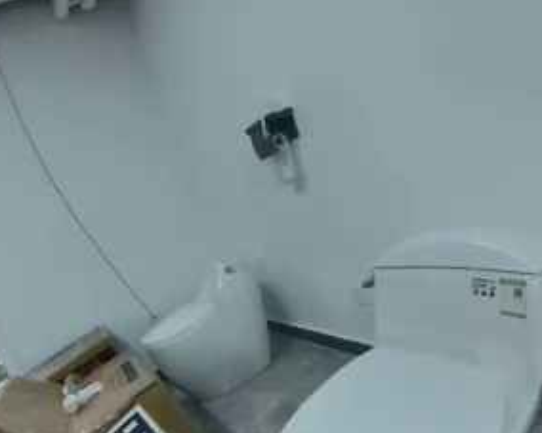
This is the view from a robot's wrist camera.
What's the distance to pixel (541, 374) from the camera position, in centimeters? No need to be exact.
30
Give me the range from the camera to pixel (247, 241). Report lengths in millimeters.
1661
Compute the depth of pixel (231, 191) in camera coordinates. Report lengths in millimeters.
1616
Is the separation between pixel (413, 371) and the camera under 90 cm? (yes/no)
Yes
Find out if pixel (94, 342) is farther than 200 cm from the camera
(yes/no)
No
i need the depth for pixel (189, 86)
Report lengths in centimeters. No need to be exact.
163
